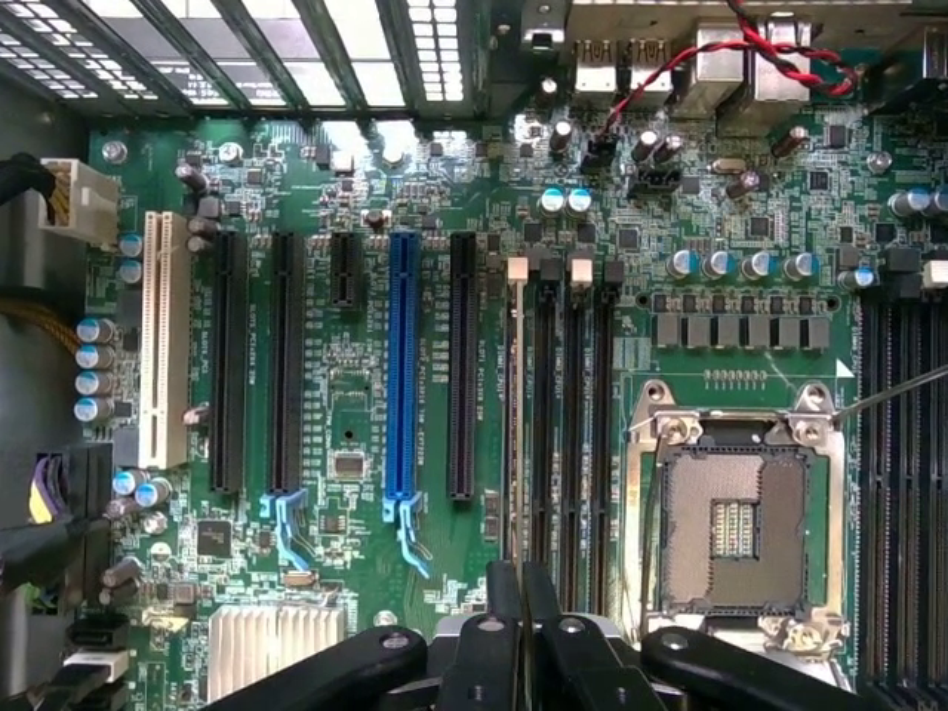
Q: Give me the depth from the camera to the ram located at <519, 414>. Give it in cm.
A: 19.8 centimeters
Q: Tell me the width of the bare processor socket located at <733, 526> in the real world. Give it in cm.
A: 4.7 centimeters
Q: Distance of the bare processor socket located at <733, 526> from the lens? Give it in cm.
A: 20.2 centimeters
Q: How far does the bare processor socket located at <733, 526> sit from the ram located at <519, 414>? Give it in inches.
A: 3.4 inches
